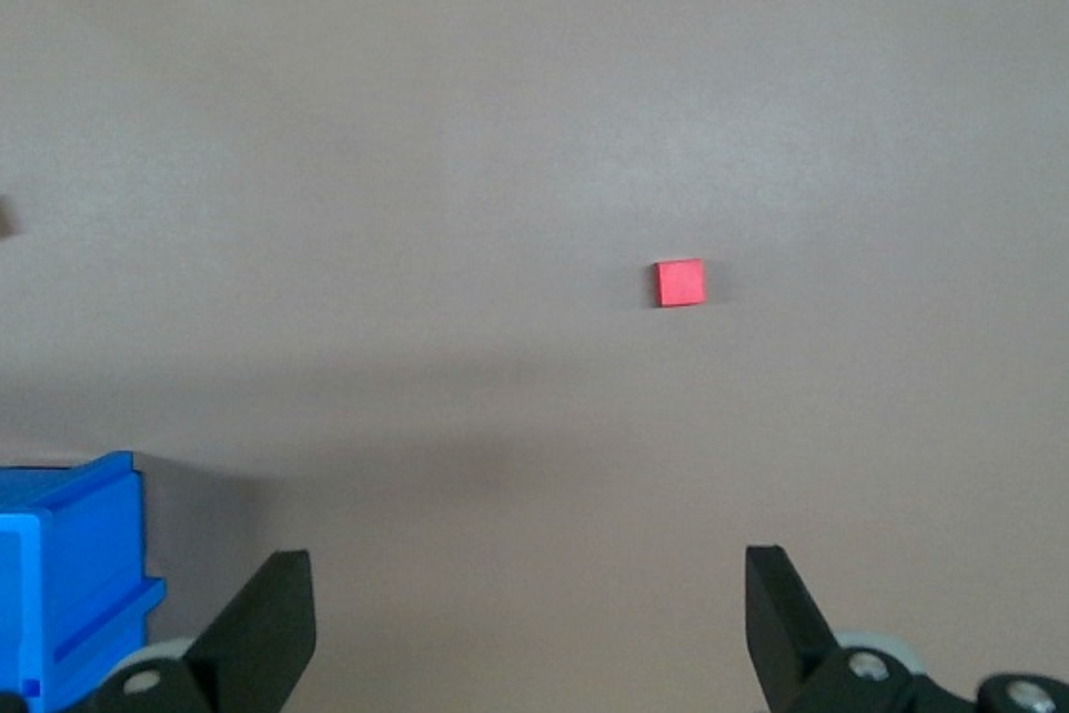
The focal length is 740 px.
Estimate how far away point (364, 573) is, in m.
0.656
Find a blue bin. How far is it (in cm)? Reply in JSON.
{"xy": [61, 597], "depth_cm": 53.4}
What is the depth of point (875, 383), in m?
0.641
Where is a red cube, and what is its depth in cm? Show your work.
Location: (678, 278)
Edges: (656, 285), (705, 281)
Size in pixels = √((705 − 656)² + (285 − 281)²) = 49 px
Physical size ≈ 4.1 cm
Depth = focal length × physical size ÷ size in pixels = 740 × 4.1 ÷ 49 = 61.9 cm
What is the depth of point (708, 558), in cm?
65.2
